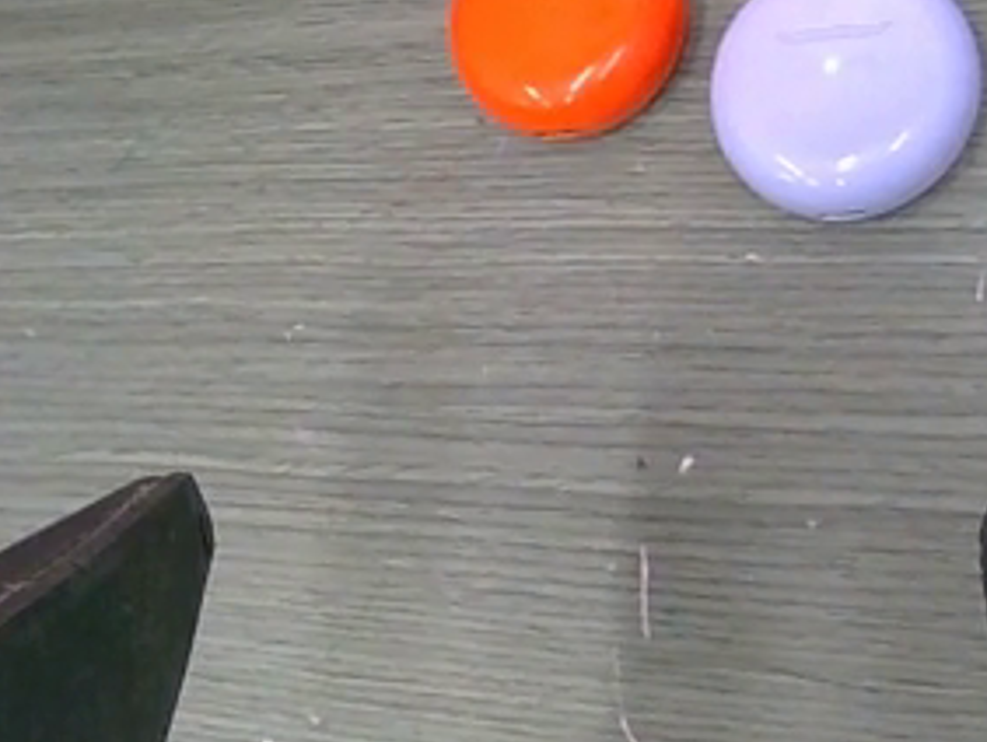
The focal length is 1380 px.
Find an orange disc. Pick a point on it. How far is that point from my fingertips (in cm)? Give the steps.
Where the fingertips would meet: pixel (587, 513), depth: about 14.9 cm
Orange disc: pixel (568, 19), depth: about 26.5 cm
Ahead = object depth - fingertip depth = 26.5 - 14.9 = 11.6 cm
Right of the fingertips: about -0.5 cm
Down from the fingertips: about -8.1 cm
Straight-line distance = sqrt(ahead^2 + right^2 + down^2) = sqrt(11.6^2 + (-0.5)^2 + (-8.1)^2) = 14.2 cm
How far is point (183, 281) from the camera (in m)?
0.310
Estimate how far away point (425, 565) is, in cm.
27.4
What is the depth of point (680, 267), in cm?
26.9
